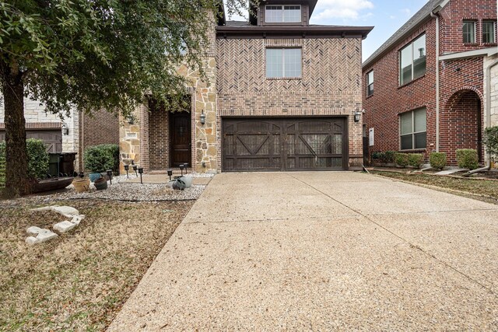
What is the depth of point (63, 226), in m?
2.85
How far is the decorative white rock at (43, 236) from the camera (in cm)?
263.3
